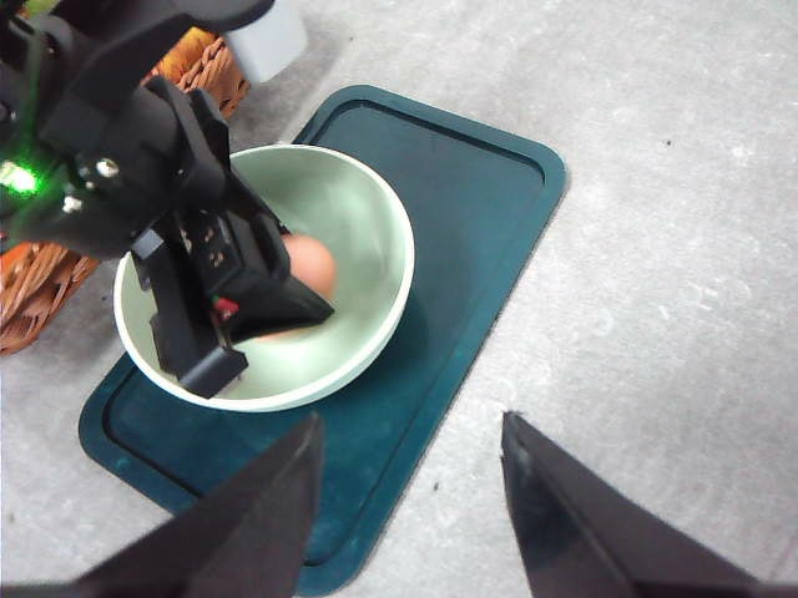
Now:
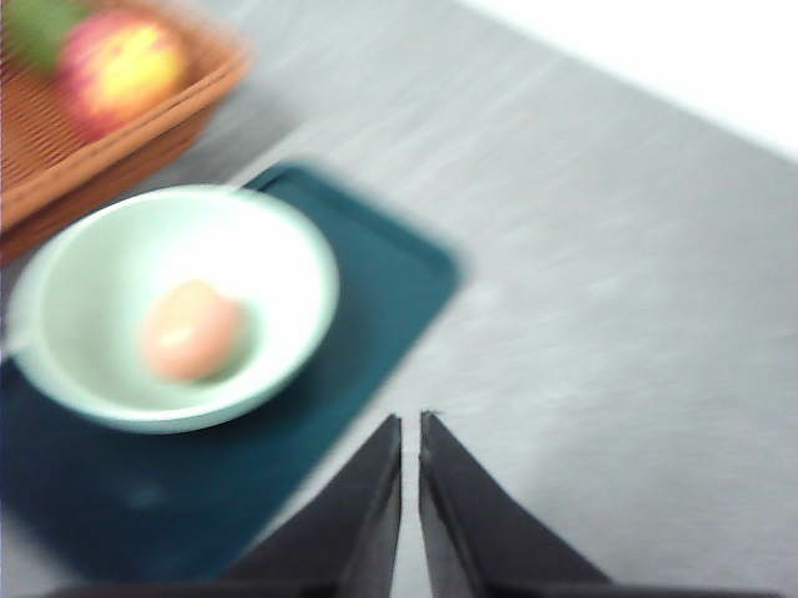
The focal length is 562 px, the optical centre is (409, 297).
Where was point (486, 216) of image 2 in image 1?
[587, 92]
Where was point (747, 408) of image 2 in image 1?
out of view
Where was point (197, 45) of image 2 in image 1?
out of view
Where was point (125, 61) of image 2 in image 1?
hidden
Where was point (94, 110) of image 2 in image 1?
hidden
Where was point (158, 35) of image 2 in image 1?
out of view
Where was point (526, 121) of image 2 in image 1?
out of view
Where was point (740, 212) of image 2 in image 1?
out of view
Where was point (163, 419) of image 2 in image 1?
[275, 403]
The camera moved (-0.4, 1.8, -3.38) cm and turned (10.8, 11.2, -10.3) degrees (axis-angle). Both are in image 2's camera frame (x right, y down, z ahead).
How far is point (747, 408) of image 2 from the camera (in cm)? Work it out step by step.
Match in image 1: out of view, so can't triangulate
Depth by eye ≈ 35.3 cm
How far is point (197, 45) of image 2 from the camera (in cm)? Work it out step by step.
Match in image 1: out of view, so can't triangulate
Depth by eye ≈ 38.7 cm
